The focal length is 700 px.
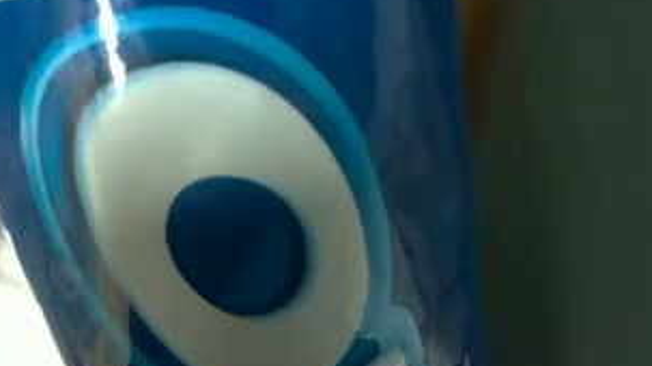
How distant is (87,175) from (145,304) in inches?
0.50

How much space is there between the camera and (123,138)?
6.1cm

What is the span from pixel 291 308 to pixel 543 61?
162 millimetres

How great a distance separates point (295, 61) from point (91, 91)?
0.018 metres

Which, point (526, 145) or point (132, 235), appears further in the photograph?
point (526, 145)

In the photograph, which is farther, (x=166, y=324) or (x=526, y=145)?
(x=526, y=145)

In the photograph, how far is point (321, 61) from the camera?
0.062 metres

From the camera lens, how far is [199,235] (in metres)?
0.061

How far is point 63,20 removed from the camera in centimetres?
6.0

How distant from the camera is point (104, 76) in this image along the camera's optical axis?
0.061m

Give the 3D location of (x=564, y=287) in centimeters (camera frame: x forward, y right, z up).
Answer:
(20.3, 6.9, -3.0)

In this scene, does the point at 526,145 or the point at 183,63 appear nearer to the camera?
the point at 183,63

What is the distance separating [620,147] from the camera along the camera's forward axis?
200mm

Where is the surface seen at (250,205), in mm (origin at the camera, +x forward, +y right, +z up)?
(61, -7, -2)

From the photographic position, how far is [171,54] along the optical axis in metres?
0.060

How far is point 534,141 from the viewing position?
19.9 cm

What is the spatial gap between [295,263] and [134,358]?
1.7 cm

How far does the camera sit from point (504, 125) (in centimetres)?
20.0

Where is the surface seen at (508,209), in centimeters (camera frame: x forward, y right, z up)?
(19.9, 5.1, -0.8)

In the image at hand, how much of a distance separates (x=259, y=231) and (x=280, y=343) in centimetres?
1.0

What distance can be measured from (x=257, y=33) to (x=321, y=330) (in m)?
0.027
